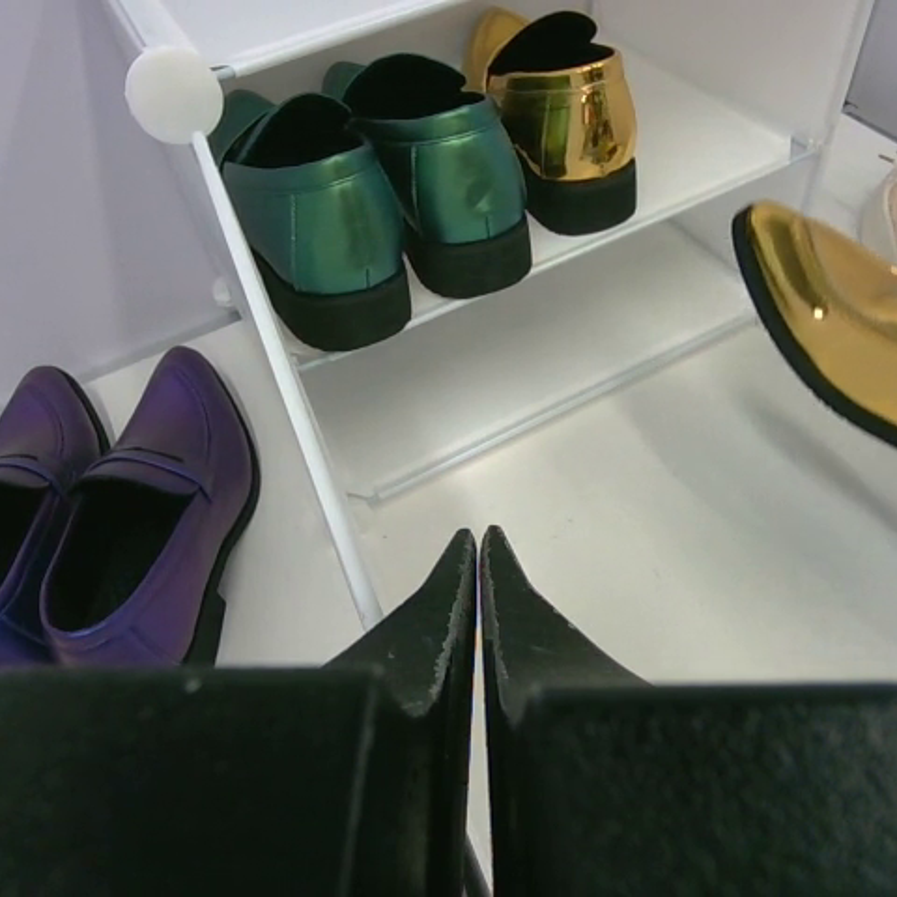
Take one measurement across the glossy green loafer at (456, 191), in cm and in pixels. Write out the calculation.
Physical size ≈ 15.8 cm
Edges: (389, 57), (503, 286)
Size in the image = √((503 - 389)² + (286 - 57)²) = 256 px
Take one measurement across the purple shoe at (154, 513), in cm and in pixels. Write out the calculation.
Physical size ≈ 10.8 cm
Edges: (76, 492), (238, 536)
Size in the image = √((238 - 76)² + (536 - 492)²) = 168 px
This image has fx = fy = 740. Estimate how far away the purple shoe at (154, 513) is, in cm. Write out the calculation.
Depth = focal length × physical size / size in the image = 740 × 10.8 / 168 = 47.6 cm
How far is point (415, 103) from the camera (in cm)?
45.3
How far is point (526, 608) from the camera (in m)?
0.10
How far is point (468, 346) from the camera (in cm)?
64.2
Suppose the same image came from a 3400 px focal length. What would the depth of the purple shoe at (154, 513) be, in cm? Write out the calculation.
Depth = focal length × physical size / size in the image = 3400 × 10.8 / 168 = 218.6 cm
